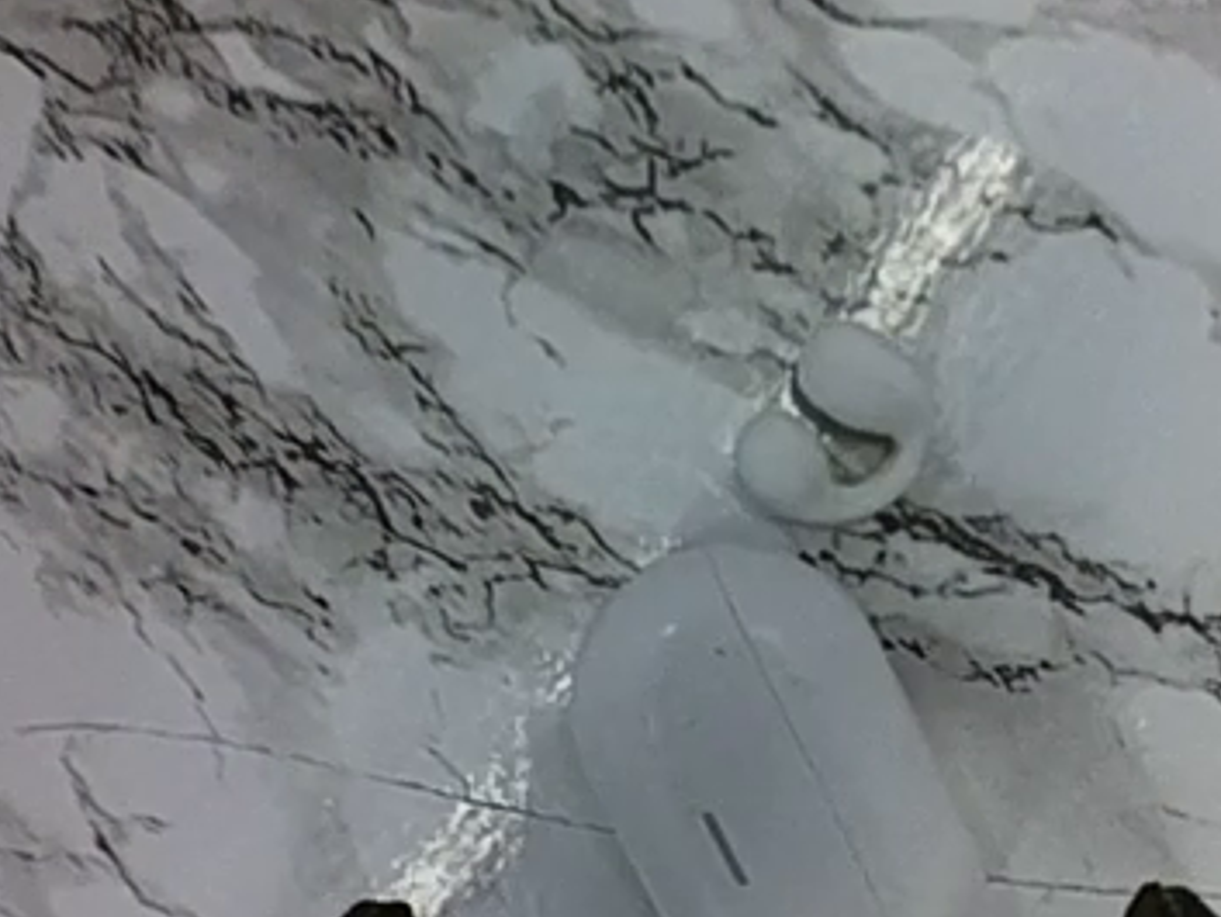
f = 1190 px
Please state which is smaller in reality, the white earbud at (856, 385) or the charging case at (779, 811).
the white earbud
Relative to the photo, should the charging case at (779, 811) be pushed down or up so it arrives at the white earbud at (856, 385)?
up
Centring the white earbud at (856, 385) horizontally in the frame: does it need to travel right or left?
left
